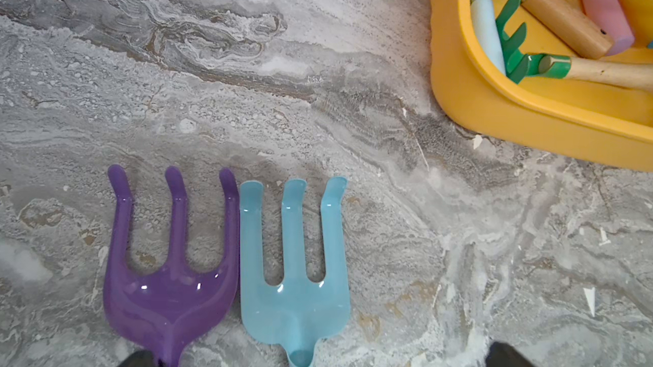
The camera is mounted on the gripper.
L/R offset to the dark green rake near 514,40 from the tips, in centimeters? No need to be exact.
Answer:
Approximately 16 centimeters right.
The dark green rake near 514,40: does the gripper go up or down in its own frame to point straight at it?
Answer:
The gripper should go up.
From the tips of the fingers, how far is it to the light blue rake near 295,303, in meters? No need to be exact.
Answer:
Approximately 0.10 meters.
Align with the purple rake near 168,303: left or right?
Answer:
For the purple rake near 168,303, it's left.
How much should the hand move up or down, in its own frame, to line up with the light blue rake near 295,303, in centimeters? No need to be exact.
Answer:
Shift 7 centimeters down.
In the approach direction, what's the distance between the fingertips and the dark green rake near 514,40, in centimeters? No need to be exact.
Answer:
23 centimeters or so.
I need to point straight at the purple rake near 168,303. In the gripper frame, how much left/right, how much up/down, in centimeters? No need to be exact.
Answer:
It's 8 centimeters left and 5 centimeters down.
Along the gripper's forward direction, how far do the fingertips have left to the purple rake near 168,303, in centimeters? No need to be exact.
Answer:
7 centimeters from the fingertips.
